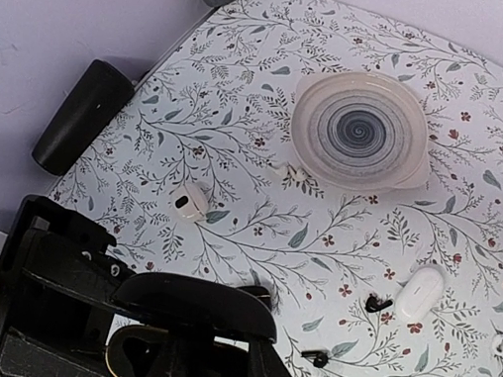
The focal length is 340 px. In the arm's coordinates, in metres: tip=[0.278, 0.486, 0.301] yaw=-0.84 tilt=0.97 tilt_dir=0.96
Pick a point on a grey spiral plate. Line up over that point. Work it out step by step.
Grey spiral plate: pixel (359, 132)
Where the gripper would land: (217, 350)
Gap right in the image ≈ 0.110 m
Gap up in the image ≈ 0.247 m
Image right, in the arm's axes = (cos(yaw), sin(yaw)) = (cos(-0.84), sin(-0.84)) = (0.667, -0.745)
Image up, in the arm's axes = (-sin(yaw), cos(yaw)) = (0.745, 0.667)
Move = gap right * image right + gap up * image up = 0.110 * (0.667, -0.745) + 0.247 * (0.745, 0.667) = (0.257, 0.083) m
Goal = tip + move = (0.278, 0.486) + (0.257, 0.083) = (0.535, 0.569) m
Length of the move = sqrt(0.257^2 + 0.083^2) = 0.270 m
Lined up before moving (within 0.02 m)? 0.270 >= 0.02, so no
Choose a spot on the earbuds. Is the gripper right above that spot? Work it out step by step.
Earbuds: pixel (376, 304)
Where the gripper would land: (217, 350)
Gap right in the image ≈ 0.090 m
Gap up in the image ≈ 0.030 m
Image right, in the arm's axes = (cos(yaw), sin(yaw)) = (cos(-0.84), sin(-0.84)) = (0.667, -0.745)
Image up, in the arm's axes = (-sin(yaw), cos(yaw)) = (0.745, 0.667)
Move = gap right * image right + gap up * image up = 0.090 * (0.667, -0.745) + 0.030 * (0.745, 0.667) = (0.082, -0.047) m
Goal = tip + move = (0.278, 0.486) + (0.082, -0.047) = (0.360, 0.439) m
Length of the move = sqrt(0.082^2 + (-0.047)^2) = 0.095 m
Lined up (within 0.02 m)? 0.095 >= 0.02, so no
